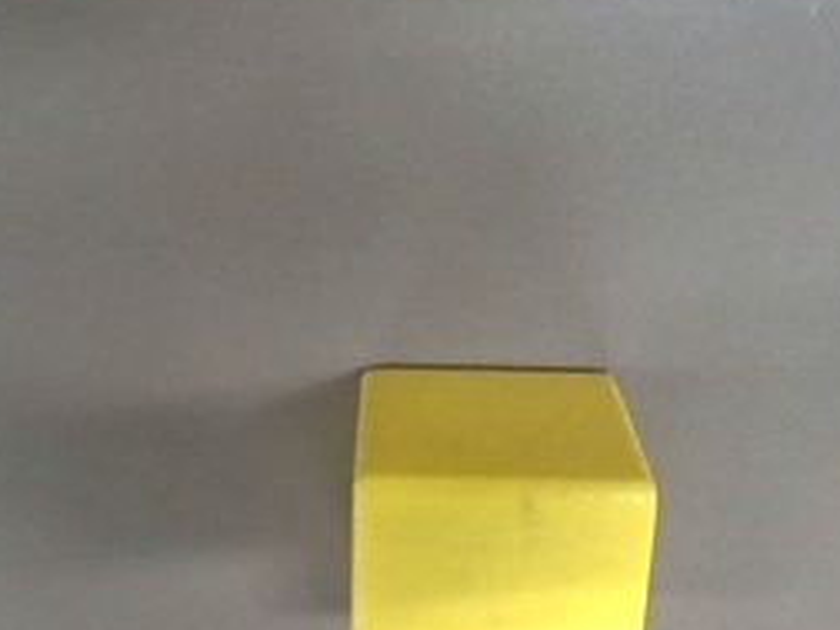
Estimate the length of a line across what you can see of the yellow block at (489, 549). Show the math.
Actual span ≈ 4.7 cm
Edges: (353, 547), (650, 553)
Span in the image = √((650 - 353)² + (553 - 547)²) = 297 px
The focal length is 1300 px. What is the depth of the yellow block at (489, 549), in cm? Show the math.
Distance from the camera = focal length · actual span / span in the image = 1300 · 4.7 / 297 = 20.6 cm
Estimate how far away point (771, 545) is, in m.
0.259
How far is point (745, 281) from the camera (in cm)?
24.0
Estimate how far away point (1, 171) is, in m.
0.237
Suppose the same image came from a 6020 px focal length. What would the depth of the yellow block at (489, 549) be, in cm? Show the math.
Distance from the camera = focal length · actual span / span in the image = 6020 · 4.7 / 297 = 95.3 cm
